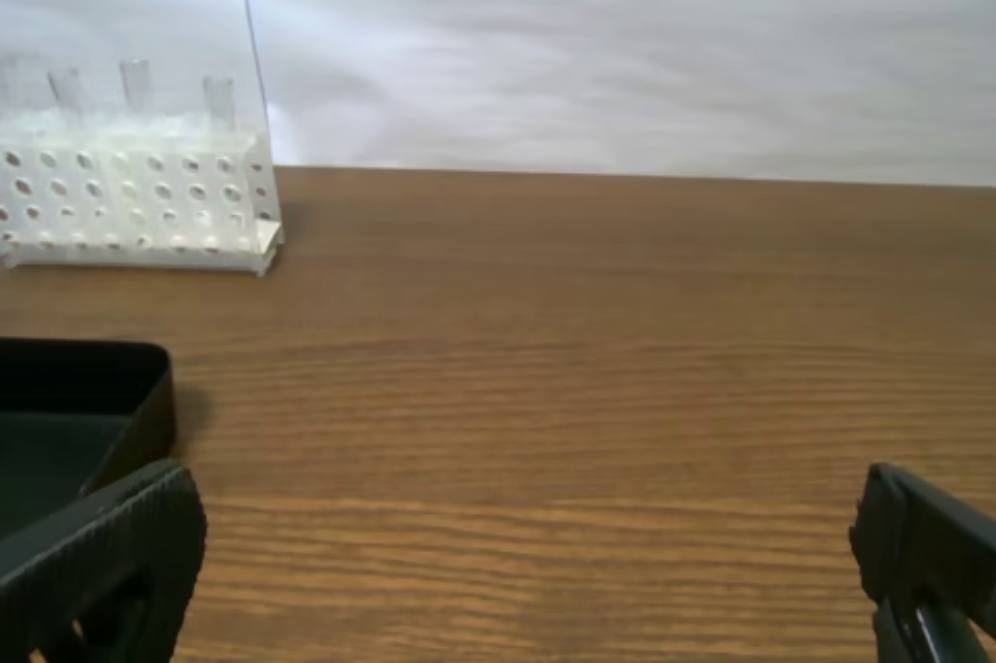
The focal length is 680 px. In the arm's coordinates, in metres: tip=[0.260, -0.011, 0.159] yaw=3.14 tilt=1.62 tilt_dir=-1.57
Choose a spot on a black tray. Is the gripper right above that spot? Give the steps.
Black tray: pixel (17, 422)
Spot straight below the gripper: below the image
Gap right in the image ≈ -0.257 m
Gap up in the image ≈ 0.162 m
Image right, in the arm's axes = (cos(yaw), sin(yaw)) = (cos(3.14), sin(3.14)) = (-1.000, 0.002)
Image up, in the arm's axes = (-sin(yaw), cos(yaw)) = (-0.002, -1.000)
Move = gap right * image right + gap up * image up = -0.257 * (-1.000, 0.002) + 0.162 * (-0.002, -1.000) = (0.257, -0.163) m
Goal = tip + move = (0.260, -0.011) + (0.257, -0.163) = (0.517, -0.174) m
Distance to move = sqrt(0.257^2 + (-0.163)^2) = 0.304 m
Lined up (within 0.02 m)? 0.304 >= 0.02, so no
